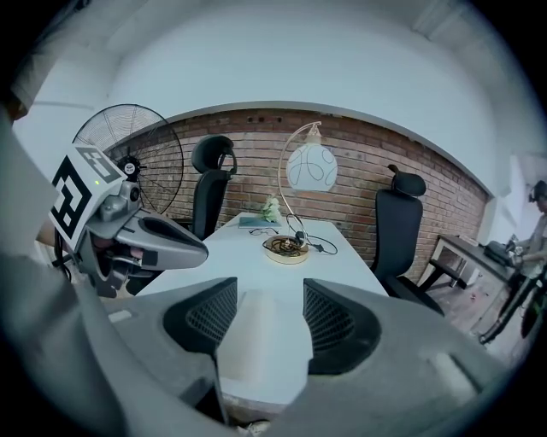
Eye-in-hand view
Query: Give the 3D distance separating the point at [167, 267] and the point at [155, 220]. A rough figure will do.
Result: 6cm
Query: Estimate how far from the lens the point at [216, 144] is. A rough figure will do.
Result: 48cm
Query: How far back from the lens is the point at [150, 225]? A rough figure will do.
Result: 13cm
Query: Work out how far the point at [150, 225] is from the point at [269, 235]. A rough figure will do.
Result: 46cm
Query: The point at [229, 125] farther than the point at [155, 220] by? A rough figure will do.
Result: 63cm
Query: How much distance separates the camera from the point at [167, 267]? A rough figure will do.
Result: 11cm
